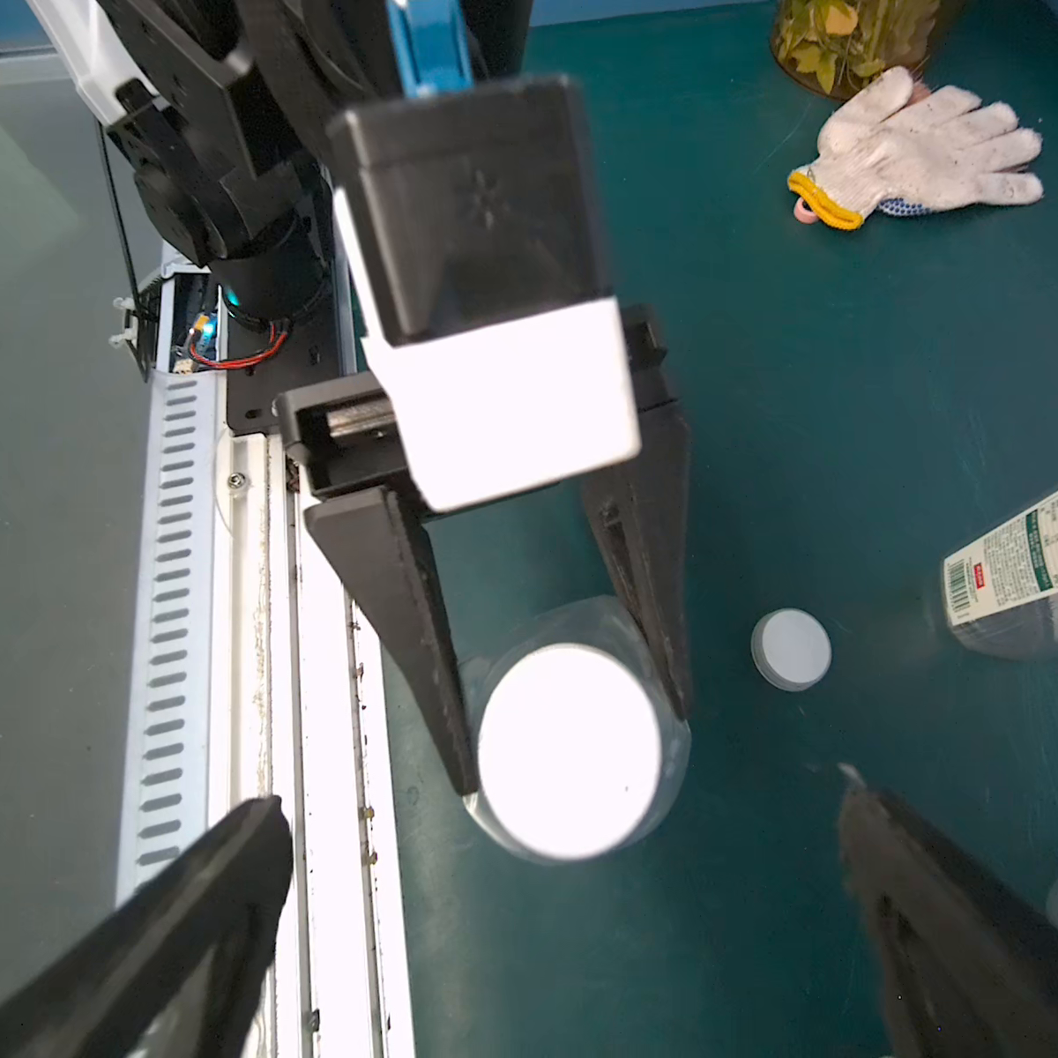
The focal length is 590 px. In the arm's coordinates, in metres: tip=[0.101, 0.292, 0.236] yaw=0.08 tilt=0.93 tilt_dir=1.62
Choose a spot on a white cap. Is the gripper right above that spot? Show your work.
White cap: at (570, 736)
Spot straight below the gripper: (554, 831)
Error right in the picture ≈ 0.003 m
Error up in the picture ≈ 0.017 m
Picture right, in the arm's axes = (cos(yaw), sin(yaw)) = (cos(0.08), sin(0.08)) = (0.997, 0.080)
Picture up, in the arm's axes = (-sin(yaw), cos(yaw)) = (-0.080, 0.997)
Move = error right × picture right + error up × picture up = 0.003 × (0.997, 0.080) + 0.017 × (-0.080, 0.997) = (0.002, 0.017) m
New position = tip + move = (0.101, 0.292) + (0.002, 0.017) = (0.103, 0.309) m
Length of the move = √(0.002² + 0.017²) = 0.017 m
Lined up (within 0.02 m)? 0.017 < 0.02, so yes
